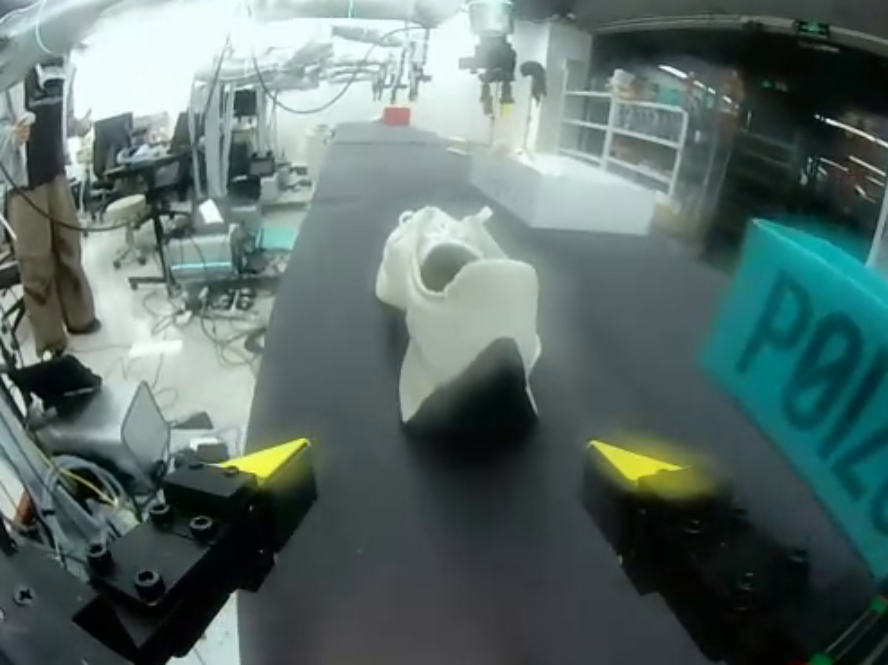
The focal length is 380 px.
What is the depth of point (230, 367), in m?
1.319
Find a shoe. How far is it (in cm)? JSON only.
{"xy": [468, 301], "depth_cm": 20.2}
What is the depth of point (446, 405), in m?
0.227
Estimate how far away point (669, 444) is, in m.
0.238
